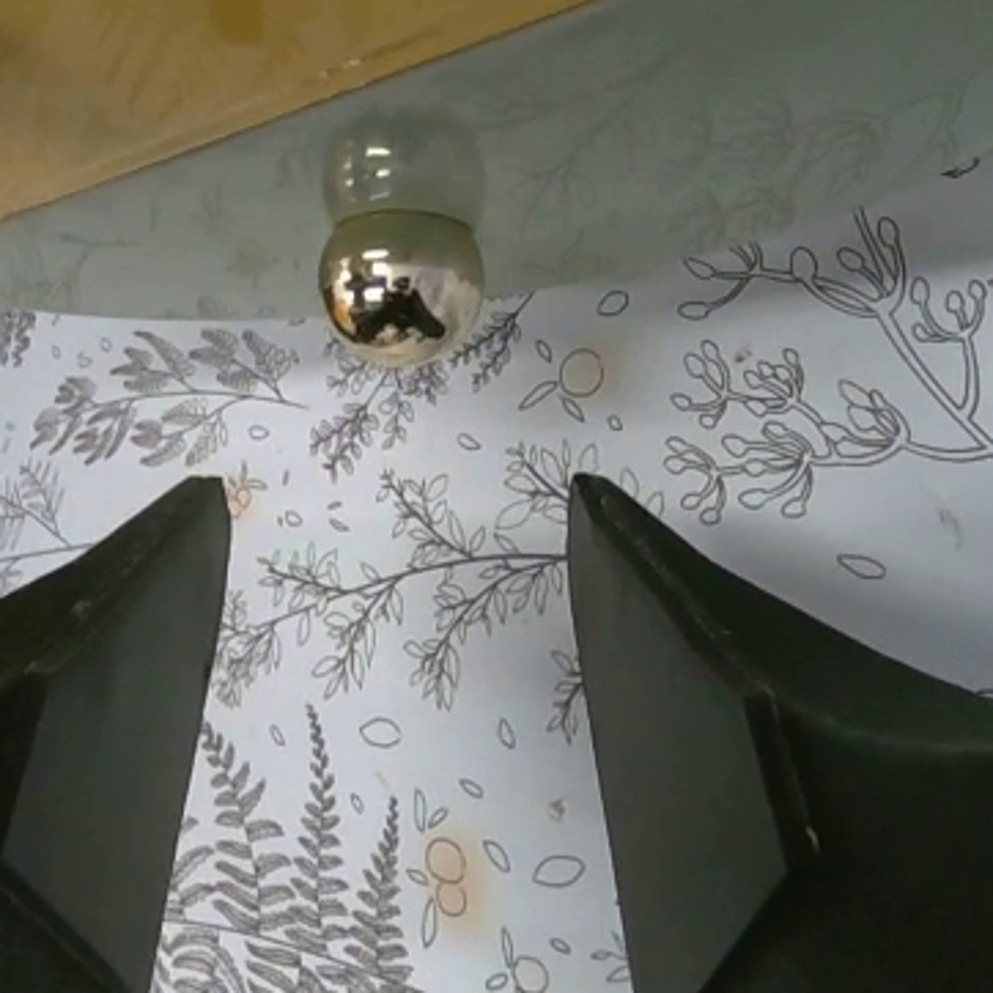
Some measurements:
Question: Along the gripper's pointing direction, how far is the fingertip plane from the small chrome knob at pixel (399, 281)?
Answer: 1.7cm.

